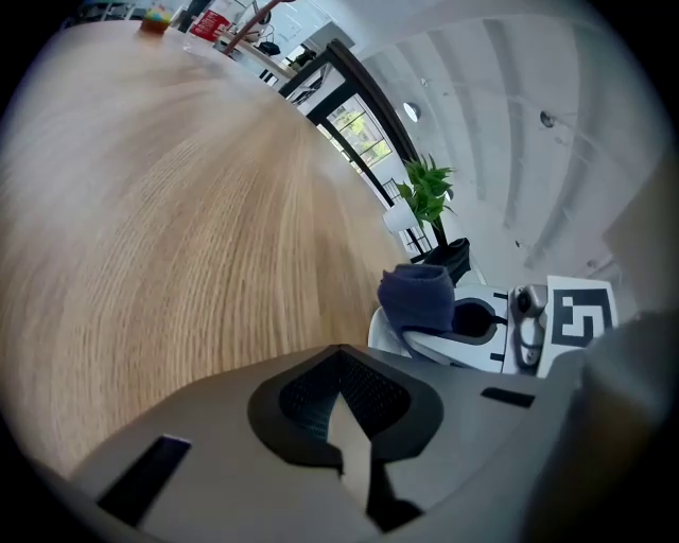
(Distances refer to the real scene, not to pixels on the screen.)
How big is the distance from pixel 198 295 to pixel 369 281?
19.4 cm

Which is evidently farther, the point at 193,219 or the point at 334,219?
the point at 334,219

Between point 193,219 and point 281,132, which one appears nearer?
point 193,219

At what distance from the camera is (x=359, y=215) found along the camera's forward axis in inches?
12.33

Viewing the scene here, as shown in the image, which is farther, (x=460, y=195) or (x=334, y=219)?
(x=460, y=195)

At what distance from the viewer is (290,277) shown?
4.41 inches

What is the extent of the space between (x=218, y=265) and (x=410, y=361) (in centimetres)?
11.5

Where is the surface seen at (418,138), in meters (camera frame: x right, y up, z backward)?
(2.874, 4.690, -4.439)

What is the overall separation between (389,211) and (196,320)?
57.2 cm

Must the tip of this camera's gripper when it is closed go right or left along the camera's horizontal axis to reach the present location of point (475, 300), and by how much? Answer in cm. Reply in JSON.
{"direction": "right", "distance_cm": 13.0}

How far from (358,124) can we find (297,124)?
6.854 meters

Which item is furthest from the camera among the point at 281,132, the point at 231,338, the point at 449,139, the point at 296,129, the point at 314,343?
the point at 449,139

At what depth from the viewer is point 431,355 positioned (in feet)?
0.420

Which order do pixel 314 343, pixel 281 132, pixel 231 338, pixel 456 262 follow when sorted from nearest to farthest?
pixel 231 338
pixel 314 343
pixel 281 132
pixel 456 262

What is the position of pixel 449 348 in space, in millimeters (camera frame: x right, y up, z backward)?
(100, -71, -119)

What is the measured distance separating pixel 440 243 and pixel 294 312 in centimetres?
138.9

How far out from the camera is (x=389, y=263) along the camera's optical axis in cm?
34.9

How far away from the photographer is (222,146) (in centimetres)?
9.9

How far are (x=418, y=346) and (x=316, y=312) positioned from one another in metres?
0.104

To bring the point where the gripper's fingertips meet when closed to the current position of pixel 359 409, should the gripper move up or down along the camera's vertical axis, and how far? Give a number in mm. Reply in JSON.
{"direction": "down", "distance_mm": 30}

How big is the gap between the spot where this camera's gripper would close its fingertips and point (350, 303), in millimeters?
54

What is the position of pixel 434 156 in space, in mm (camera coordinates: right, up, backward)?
(3359, 3946, -4423)

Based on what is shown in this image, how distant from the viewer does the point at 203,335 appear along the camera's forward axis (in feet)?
0.182

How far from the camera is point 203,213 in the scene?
0.074 meters

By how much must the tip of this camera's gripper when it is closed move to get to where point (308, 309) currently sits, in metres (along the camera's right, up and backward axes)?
(-0.030, 0.024, -0.004)

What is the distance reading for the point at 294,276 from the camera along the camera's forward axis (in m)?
0.116

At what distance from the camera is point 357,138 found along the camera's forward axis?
5.140 metres
